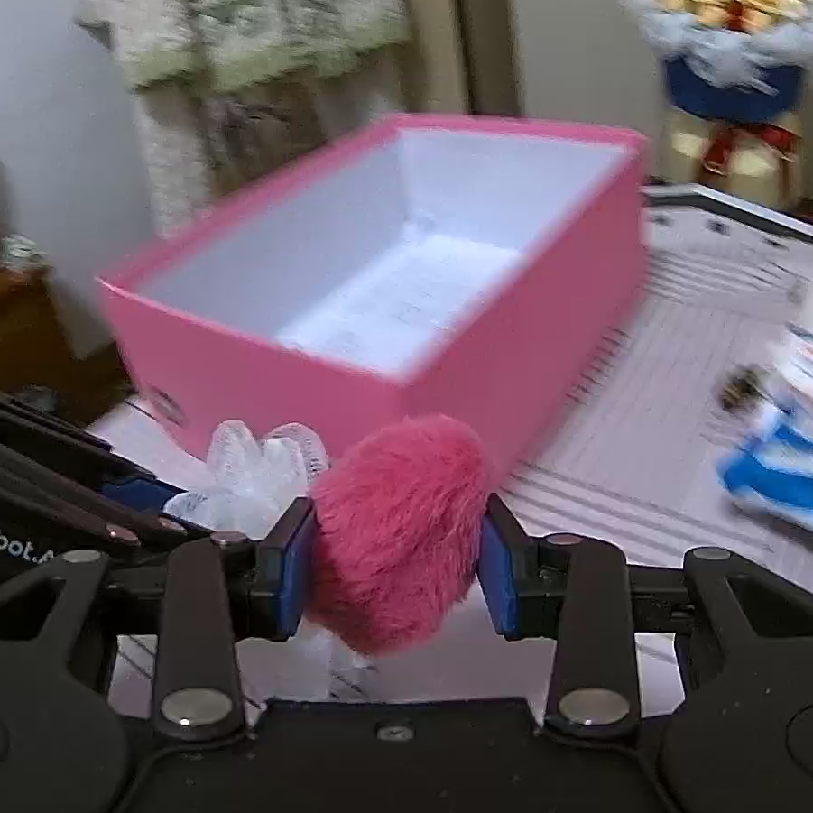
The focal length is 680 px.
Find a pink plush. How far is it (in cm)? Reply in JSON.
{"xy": [400, 506], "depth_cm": 12.6}
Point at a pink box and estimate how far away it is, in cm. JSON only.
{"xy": [425, 266], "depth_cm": 52.3}
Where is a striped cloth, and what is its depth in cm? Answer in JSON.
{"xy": [625, 474], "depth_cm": 32.2}
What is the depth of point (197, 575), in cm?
8.5
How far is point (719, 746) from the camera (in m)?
0.047
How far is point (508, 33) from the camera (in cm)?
124.7
